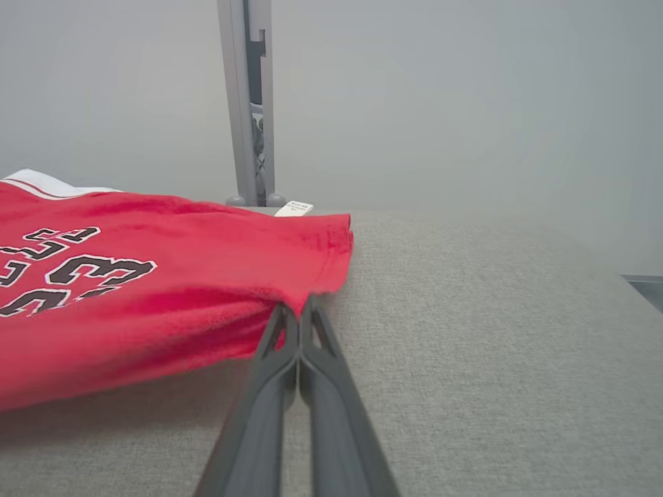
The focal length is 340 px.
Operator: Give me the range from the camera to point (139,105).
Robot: Roughly 0.533 m
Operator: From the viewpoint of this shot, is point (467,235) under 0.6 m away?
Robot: Yep
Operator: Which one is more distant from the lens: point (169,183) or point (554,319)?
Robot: Point (169,183)
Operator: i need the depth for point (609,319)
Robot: Roughly 0.261 m
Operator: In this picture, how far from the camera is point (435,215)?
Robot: Roughly 0.393 m
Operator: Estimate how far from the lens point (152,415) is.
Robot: Roughly 0.154 m
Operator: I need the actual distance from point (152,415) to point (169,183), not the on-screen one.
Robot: Roughly 0.540 m
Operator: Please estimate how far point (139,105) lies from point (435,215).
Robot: Roughly 0.486 m
